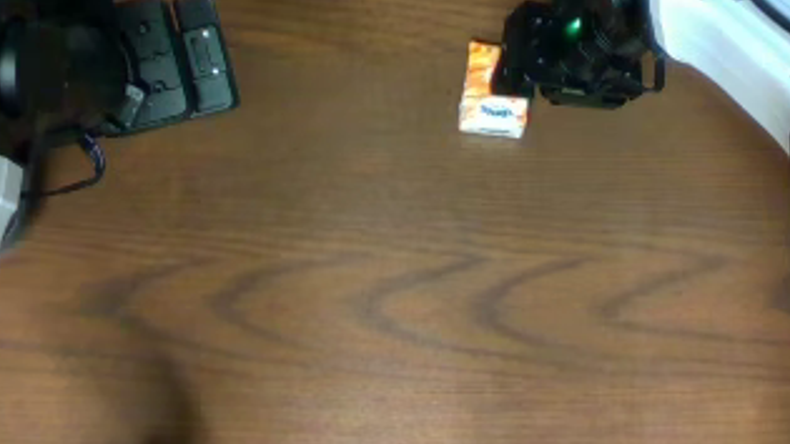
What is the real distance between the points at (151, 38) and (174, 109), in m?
0.04
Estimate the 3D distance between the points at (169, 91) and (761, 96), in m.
0.31
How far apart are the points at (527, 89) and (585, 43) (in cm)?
6.8
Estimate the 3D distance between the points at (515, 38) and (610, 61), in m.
0.08
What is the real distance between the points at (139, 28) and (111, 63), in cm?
3.6
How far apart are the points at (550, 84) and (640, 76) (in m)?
0.08
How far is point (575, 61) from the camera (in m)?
0.82
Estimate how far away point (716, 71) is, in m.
0.64
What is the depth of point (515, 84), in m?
0.85
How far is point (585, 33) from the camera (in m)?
0.80
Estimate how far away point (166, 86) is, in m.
0.59
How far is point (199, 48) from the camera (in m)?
0.61
